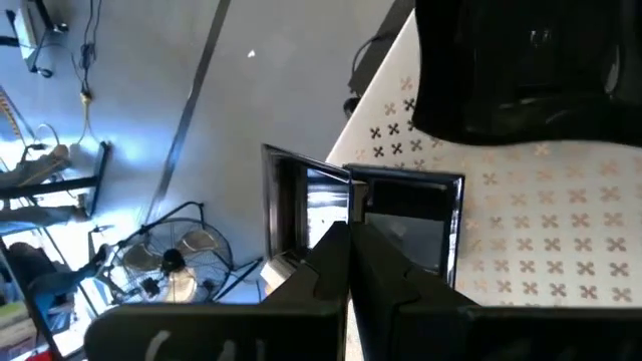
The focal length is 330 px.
Depth comparison between the black plate at x=532, y=70 and the spot at x=53, y=287: which is farther?
The spot at x=53, y=287
Is the distance from the camera to the spot at x=239, y=85 smaller than the distance from the camera to the spot at x=446, y=338? Return a boolean.
False
Tell me the distance between the camera and the spot at x=146, y=19.
1.92 m
Estimate depth: the spot at x=197, y=38.
1.72 m
